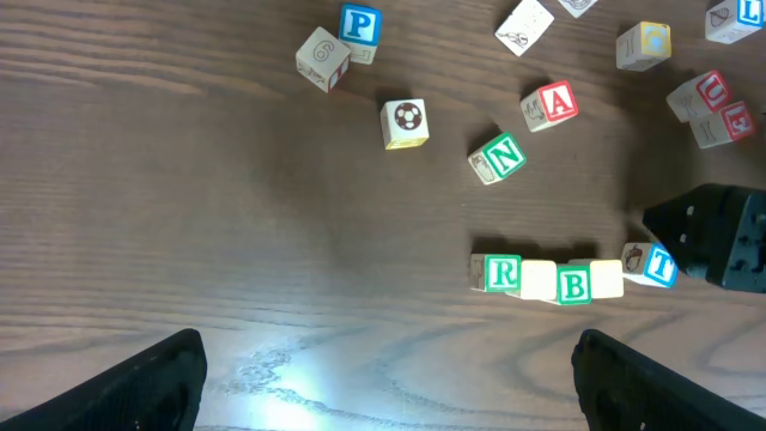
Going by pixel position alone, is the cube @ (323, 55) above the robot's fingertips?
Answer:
Yes.
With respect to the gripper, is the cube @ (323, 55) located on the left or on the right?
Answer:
That's left.
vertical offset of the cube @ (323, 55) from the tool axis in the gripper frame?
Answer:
The gripper should go 53 mm up.
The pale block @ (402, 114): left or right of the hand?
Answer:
Right, no doubt.
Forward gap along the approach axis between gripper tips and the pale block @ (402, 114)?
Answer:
It's 227 mm.
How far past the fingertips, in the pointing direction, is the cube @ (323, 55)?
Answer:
Around 240 mm to go.
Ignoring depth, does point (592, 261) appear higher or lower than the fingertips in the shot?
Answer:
Point (592, 261) is higher in the shot.
